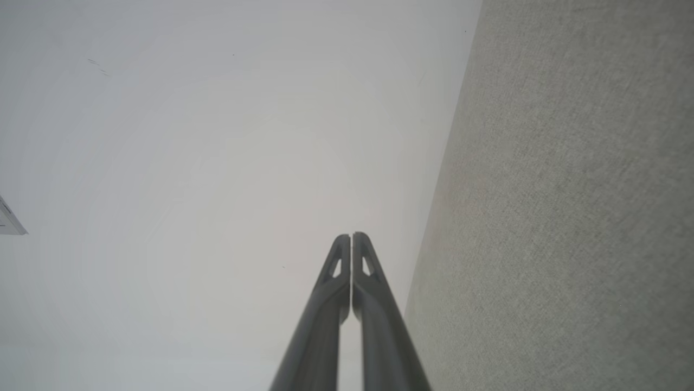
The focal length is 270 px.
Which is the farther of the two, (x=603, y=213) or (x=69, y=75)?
(x=69, y=75)

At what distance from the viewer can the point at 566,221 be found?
15.9cm

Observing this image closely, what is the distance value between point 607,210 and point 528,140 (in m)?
0.08

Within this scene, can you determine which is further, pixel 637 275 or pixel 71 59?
pixel 71 59

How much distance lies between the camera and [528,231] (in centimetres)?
19.1

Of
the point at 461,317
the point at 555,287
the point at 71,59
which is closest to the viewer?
the point at 555,287

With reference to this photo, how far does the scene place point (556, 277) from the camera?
0.542ft

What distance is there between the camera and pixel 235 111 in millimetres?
480

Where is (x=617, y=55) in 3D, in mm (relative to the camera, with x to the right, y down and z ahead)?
(139, -72, 127)

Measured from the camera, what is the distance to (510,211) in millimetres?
211

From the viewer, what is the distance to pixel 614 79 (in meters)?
0.13

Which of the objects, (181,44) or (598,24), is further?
(181,44)

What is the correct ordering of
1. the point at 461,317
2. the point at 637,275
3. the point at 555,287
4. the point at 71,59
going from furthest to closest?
1. the point at 71,59
2. the point at 461,317
3. the point at 555,287
4. the point at 637,275

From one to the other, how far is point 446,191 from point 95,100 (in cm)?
60.7

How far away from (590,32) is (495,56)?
112 mm

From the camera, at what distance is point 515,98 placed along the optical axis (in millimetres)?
213

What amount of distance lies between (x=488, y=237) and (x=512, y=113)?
11.0cm

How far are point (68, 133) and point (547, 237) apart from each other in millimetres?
736

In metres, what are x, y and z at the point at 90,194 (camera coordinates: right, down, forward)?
(-0.526, -0.001, 0.526)

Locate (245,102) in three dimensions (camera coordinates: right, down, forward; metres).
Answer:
(-0.182, -0.167, 0.476)

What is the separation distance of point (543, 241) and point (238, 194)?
521 millimetres

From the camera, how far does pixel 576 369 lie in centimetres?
15.1

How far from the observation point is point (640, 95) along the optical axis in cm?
11.7
